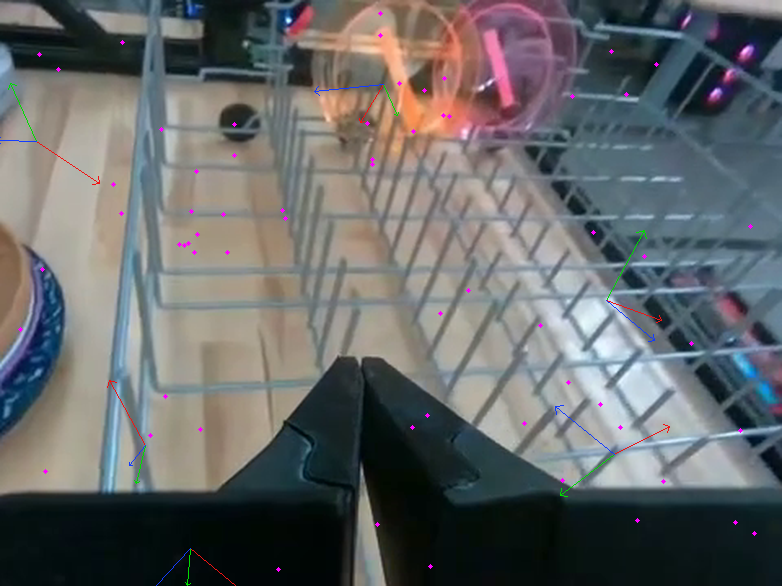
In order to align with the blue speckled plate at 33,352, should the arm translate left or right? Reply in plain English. Should be left.
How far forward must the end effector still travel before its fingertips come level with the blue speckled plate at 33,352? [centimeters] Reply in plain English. About 19.1 cm.
